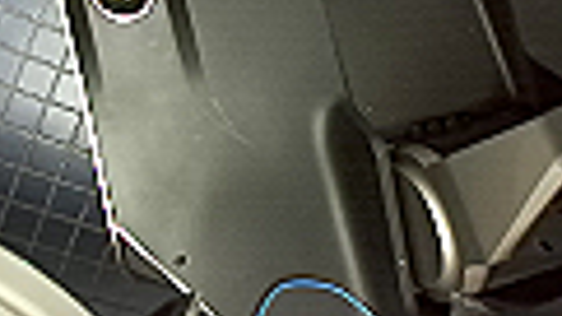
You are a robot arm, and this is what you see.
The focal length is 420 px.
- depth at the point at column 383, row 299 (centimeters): 38
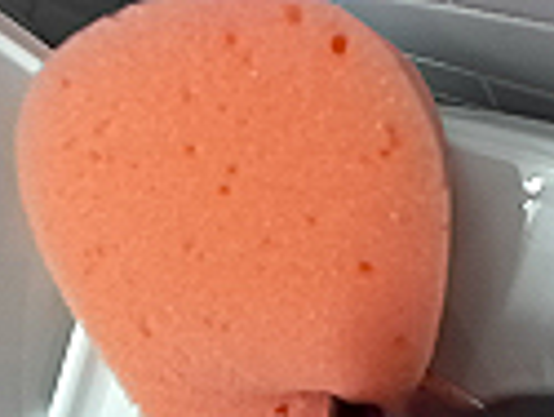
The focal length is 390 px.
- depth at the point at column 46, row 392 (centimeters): 24
